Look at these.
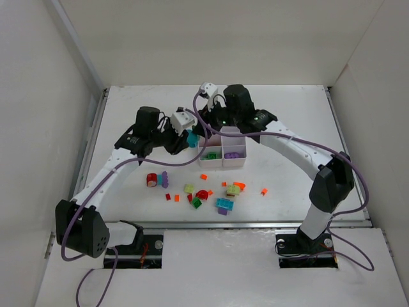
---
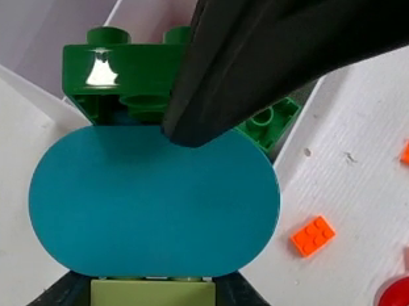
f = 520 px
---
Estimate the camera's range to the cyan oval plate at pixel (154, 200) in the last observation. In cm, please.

approximately 12.6 centimeters

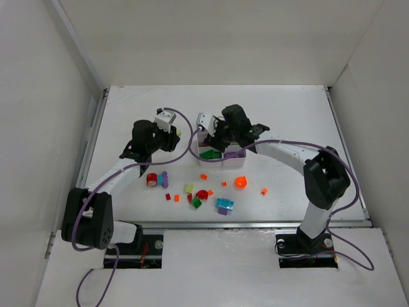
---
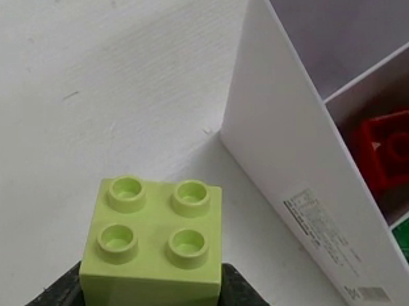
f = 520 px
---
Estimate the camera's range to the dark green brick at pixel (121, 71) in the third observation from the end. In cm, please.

approximately 10.0 centimeters

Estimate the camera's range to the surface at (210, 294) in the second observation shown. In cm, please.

approximately 12.6 centimeters

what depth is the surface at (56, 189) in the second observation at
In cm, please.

approximately 12.7 centimeters

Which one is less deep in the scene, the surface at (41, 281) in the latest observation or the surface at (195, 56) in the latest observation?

the surface at (41, 281) in the latest observation

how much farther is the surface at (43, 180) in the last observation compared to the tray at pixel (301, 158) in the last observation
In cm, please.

approximately 6.0 centimeters

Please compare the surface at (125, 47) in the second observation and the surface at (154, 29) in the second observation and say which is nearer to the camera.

the surface at (125, 47) in the second observation

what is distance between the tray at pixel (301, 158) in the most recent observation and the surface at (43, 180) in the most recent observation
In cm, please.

approximately 14.3 centimeters

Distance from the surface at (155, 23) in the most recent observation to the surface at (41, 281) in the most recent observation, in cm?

approximately 16.9 centimeters

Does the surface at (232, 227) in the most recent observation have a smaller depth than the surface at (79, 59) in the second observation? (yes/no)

no

